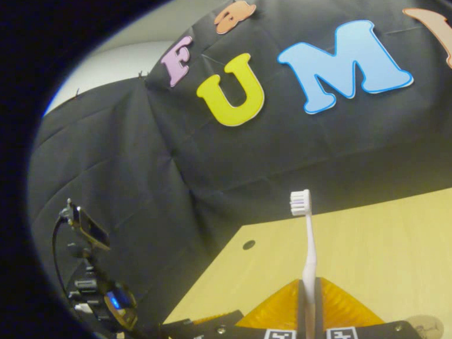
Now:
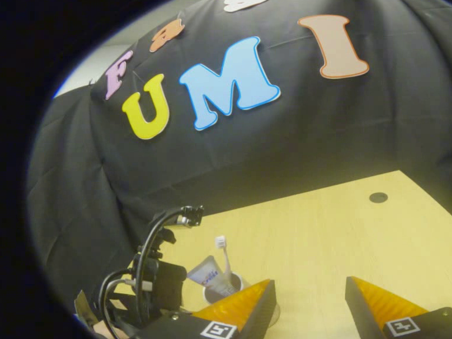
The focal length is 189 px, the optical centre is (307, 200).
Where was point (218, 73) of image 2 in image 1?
[331, 53]
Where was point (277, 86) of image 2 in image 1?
[408, 72]
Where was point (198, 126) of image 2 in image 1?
[309, 110]
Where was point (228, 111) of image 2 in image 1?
[350, 93]
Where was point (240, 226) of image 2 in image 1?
[368, 229]
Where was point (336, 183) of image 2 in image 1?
out of view
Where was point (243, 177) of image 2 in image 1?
[366, 171]
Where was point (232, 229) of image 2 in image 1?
[358, 232]
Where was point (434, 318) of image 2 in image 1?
on the gripper
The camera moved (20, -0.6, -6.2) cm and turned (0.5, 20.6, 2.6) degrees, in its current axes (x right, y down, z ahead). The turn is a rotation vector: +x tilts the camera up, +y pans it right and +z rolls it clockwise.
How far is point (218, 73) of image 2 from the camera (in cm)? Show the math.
In image 1: (331, 53)
Lens distortion: too large to triangulate
Depth ≈ 42.9 cm
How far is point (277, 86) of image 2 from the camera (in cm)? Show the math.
In image 1: (408, 72)
Lens distortion: too large to triangulate
Depth ≈ 46.3 cm
